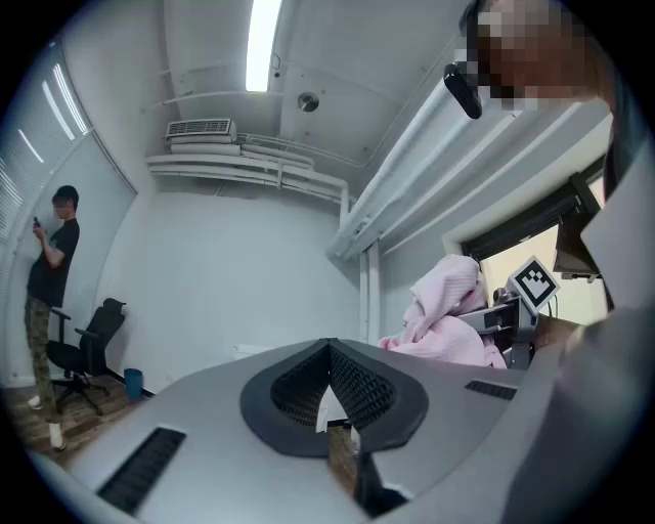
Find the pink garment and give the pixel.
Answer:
[442, 319]

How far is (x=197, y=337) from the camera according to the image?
1191mm

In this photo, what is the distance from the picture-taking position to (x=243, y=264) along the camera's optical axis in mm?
1577

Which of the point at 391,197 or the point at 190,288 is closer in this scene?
the point at 391,197

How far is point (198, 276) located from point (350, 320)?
5.834 ft

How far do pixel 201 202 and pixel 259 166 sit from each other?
3.200 ft

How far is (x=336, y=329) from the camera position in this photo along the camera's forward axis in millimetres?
1633

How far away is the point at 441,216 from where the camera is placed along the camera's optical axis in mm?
1022

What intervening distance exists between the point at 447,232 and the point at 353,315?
4.229ft

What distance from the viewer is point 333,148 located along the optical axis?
1.876m

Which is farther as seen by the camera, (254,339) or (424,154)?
(254,339)

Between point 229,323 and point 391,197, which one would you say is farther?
point 229,323

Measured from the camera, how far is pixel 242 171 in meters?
1.556

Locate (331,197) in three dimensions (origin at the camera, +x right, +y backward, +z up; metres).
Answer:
(0.038, -1.902, 0.849)

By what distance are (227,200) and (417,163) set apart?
84.57 inches

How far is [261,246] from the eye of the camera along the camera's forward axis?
1.708 metres

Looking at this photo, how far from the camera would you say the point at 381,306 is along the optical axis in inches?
60.99

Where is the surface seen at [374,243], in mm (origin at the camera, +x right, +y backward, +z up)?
(469, -1532, 200)
